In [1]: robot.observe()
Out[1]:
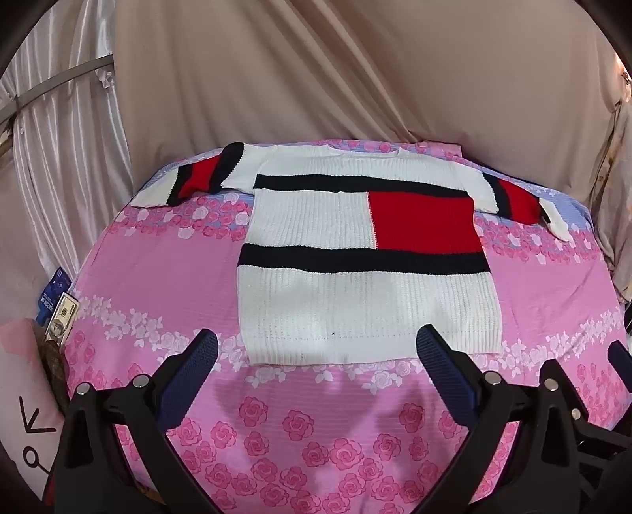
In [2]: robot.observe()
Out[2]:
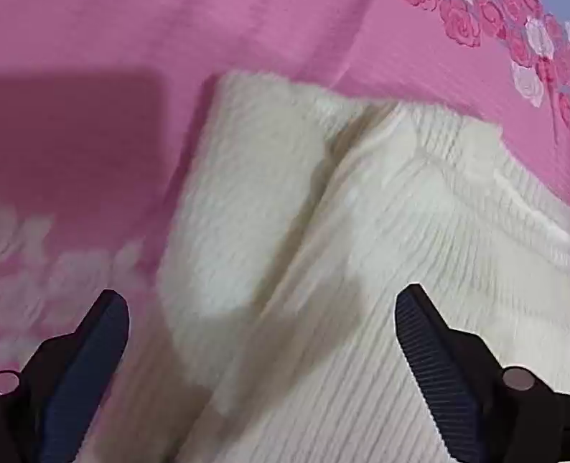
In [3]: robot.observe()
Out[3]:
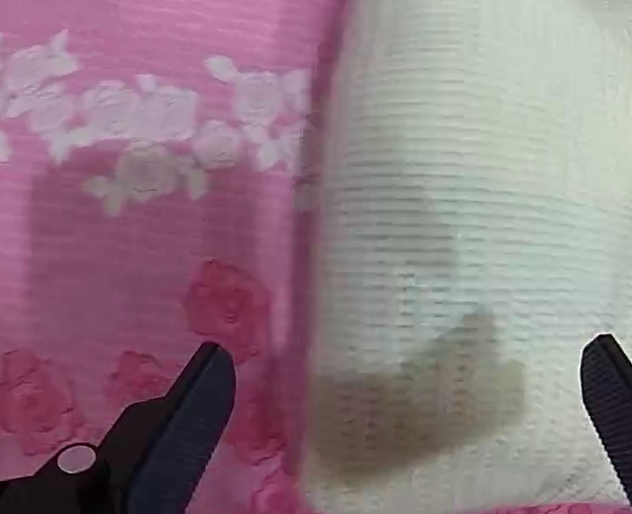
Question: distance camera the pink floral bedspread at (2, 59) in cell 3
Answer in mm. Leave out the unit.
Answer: 209

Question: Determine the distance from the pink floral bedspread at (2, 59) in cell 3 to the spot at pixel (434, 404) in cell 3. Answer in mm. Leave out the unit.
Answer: 226

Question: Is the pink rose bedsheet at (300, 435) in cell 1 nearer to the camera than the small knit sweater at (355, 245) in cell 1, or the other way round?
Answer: pink rose bedsheet

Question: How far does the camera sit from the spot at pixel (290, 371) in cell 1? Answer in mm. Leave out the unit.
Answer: 273

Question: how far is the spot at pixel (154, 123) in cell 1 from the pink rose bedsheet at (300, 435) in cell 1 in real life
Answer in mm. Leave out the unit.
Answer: 754

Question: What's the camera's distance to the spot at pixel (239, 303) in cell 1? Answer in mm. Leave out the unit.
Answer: 324

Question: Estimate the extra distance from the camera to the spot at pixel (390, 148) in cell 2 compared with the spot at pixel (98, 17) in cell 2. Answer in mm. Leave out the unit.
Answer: 39

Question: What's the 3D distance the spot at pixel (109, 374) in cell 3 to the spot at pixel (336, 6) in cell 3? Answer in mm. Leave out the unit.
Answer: 192

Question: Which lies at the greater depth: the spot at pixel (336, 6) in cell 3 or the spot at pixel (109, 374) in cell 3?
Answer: spot at pixel (336, 6) in cell 3

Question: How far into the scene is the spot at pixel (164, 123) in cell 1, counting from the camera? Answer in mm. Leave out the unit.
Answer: 503

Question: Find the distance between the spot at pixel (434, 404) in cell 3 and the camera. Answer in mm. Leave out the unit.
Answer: 168

